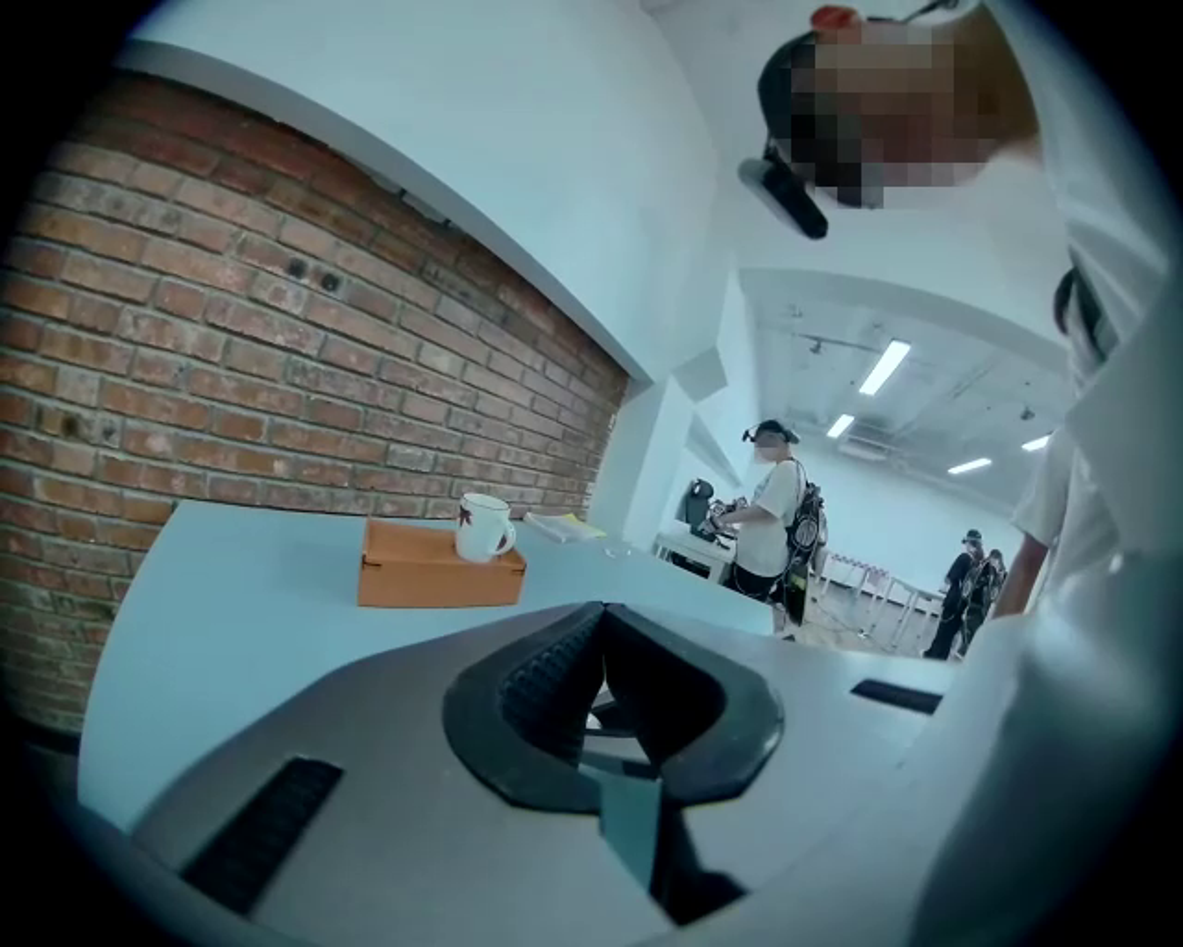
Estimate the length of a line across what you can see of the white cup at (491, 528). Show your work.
True size: about 8.3 cm
Opposite edges: (457, 528), (514, 528)
Size in pixels = 514 - 457 = 57 px
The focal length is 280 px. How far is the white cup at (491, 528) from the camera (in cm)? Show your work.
Distance = focal length * true size / size in pixels = 280 * 8.3 / 57 = 40.8 cm
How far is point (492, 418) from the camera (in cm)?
71.7
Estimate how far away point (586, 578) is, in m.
0.621
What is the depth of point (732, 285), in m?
1.046
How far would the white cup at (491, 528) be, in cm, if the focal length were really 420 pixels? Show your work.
Distance = focal length * true size / size in pixels = 420 * 8.3 / 57 = 61.2 cm
